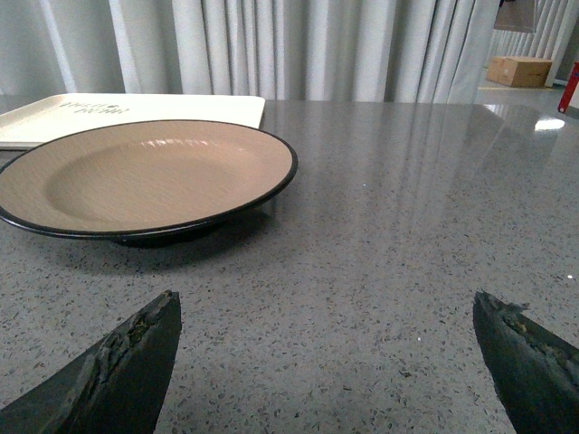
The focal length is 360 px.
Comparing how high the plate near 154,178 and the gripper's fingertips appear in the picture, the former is higher.
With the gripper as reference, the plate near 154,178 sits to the left.
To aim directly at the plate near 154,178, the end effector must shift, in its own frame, down.
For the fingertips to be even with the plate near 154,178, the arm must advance 219 mm.
